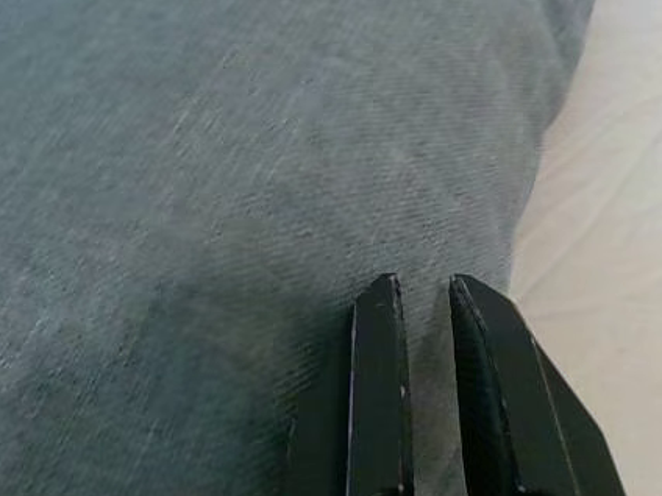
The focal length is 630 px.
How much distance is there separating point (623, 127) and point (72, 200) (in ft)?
0.517

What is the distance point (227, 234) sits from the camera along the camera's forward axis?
0.344 ft

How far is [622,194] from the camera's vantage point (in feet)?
0.570

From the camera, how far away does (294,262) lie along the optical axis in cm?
10.5

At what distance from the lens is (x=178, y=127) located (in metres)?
0.116

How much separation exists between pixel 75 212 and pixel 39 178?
0.012 metres

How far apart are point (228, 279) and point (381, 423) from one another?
1.54 inches

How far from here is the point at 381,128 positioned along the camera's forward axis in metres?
0.123

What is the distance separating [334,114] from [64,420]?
0.070 m

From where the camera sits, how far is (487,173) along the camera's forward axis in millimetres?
136

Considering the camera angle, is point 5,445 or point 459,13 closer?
point 5,445

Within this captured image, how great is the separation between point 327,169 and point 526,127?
0.070 meters

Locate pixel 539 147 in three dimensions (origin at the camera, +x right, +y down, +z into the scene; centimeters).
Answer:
(5.8, -2.8, 17.0)

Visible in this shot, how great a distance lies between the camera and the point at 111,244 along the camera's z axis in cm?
10.3

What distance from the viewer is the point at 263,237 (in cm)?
10.6

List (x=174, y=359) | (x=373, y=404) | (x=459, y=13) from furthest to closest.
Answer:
(x=459, y=13)
(x=174, y=359)
(x=373, y=404)

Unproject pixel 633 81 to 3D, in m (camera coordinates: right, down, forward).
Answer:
(0.099, -0.054, 0.195)

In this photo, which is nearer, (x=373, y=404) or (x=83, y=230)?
(x=373, y=404)

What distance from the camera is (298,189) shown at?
0.365 feet

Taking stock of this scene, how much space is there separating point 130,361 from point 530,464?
0.058 metres

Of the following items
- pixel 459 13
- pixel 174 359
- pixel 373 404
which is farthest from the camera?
pixel 459 13

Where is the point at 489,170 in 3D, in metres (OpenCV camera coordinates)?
(0.035, -0.017, 0.137)

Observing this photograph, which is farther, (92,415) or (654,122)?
(654,122)
